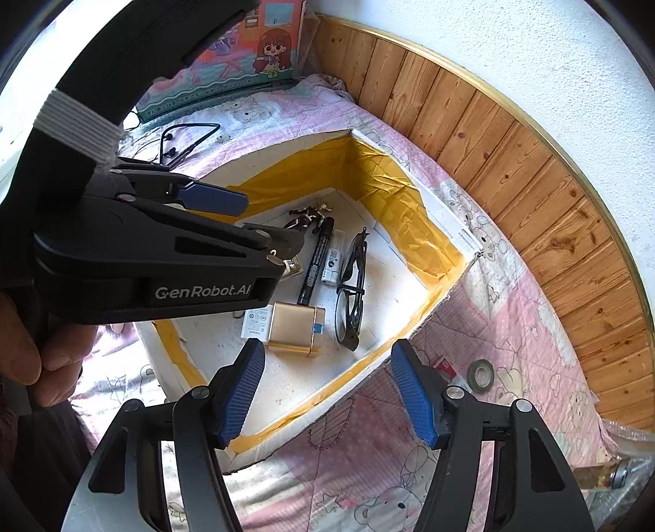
> How much is the distance from the gold case at [293, 330] to the surface at [265, 325], in cm? Round it. Write numbers in words.
Three centimetres.
> Depth estimate for the gold case at [293, 330], please. Measure in cm. Round it. Write numbers in words.
Twenty-four centimetres.
> Could you tell me how far apart the surface at [297, 113] and the surface at [425, 106] really are, in cm? Round it. Write numbers in words.
Twenty-nine centimetres.
> What's the z-distance of the surface at [297, 113] from the camera, in cm? Round it. Write numbers in words.
Forty-eight centimetres.
> distance from camera to the surface at [425, 106], in cm? Round it. Write numbers in words.
Forty-two centimetres.
> The surface at [340, 429] — depth, in cm? Round it. Write numbers in words.
Twenty-four centimetres.
> depth of the surface at [265, 325]
Measure in cm. Round it. Write numbers in words.
Twenty-five centimetres.
> From this vantage point, how far off is the surface at [252, 380], in cm? Round it. Write numbers in words.
Ten centimetres.
